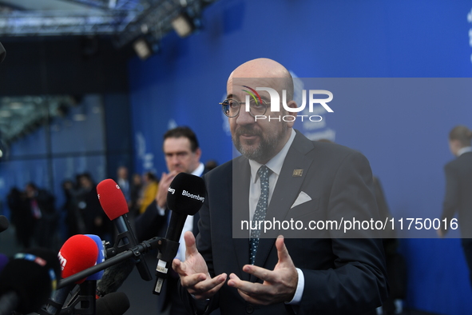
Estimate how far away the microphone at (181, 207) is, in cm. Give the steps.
Edges: (177, 174), (159, 294)
Physical size parallel to the image plane ≈ 32.3 cm
Size in pixels = sqrt((177 - 159)^2 + (294 - 174)^2) = 121 px
Focal length ≈ 500 px
Depth = focal length * physical size / size in pixels = 500 * 32.3 / 121 = 133.5 cm
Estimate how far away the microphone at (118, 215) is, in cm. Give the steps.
Edges: (109, 178), (143, 279)
Physical size parallel to the image plane ≈ 29.1 cm
Size in pixels = sqrt((143 - 109)^2 + (279 - 178)^2) = 107 px
Depth = focal length * physical size / size in pixels = 500 * 29.1 / 107 = 136.0 cm
